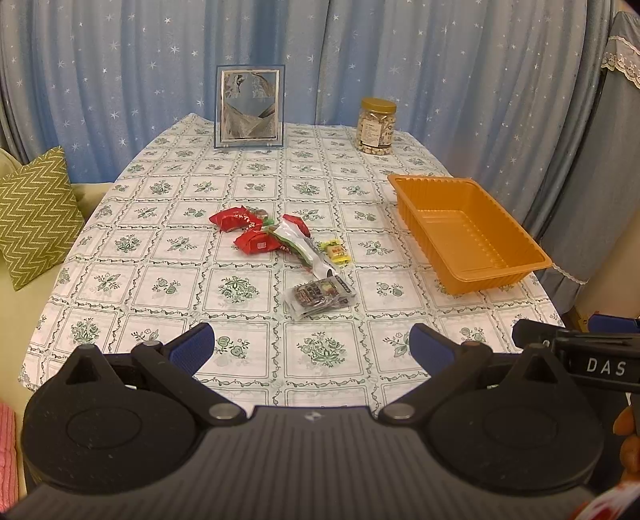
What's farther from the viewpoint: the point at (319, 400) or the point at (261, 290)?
The point at (261, 290)
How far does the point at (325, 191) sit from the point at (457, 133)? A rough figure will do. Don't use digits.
Eighty centimetres
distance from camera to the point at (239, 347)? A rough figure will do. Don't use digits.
Thirty-two centimetres
